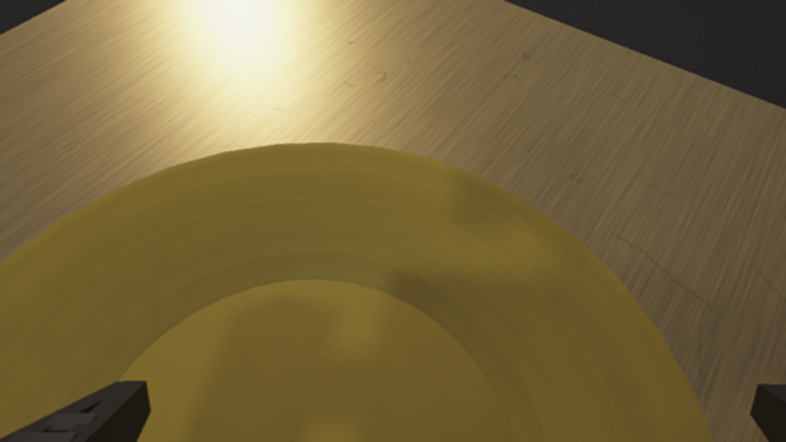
Tell me the sideways offset of the spot at pixel (779, 290) relative to the end effector. Right 10.0 cm.
How far are the tips of the gripper jaws from the spot at pixel (559, 263)? 6.5 cm.
So if I just push forward from here, do I pass within 5 cm of the spot at pixel (369, 14)? Return a boolean. False
If the gripper moves 34 cm in the direction it points, is it still short of the spot at pixel (369, 14), or not? Return a boolean. False
